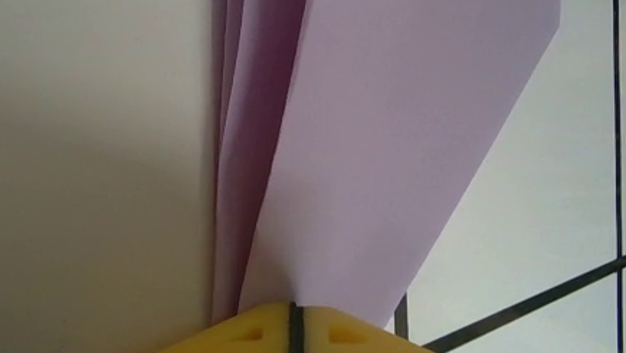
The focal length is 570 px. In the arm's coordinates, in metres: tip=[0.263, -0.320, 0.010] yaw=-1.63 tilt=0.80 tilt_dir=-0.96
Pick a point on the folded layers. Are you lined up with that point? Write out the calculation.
Folded layers: pixel (390, 65)
Going straight down, the gripper lands at: (282, 328)
Gap right in the image ≈ 0.025 m
Gap up in the image ≈ 0.046 m
Image right, in the arm's axes = (cos(yaw), sin(yaw)) = (cos(-1.63), sin(-1.63)) = (-0.059, -0.998)
Image up, in the arm's axes = (-sin(yaw), cos(yaw)) = (0.998, -0.059)
Move = gap right × image right + gap up × image up = 0.025 × (-0.059, -0.998) + 0.046 × (0.998, -0.059) = (0.044, -0.028) m
New position = tip + move = (0.263, -0.320) + (0.044, -0.028) = (0.307, -0.348) m
Distance to move = √(0.044² + (-0.028)²) = 0.052 m
Lined up (within 0.02 m)? 0.052 ≥ 0.02, so no
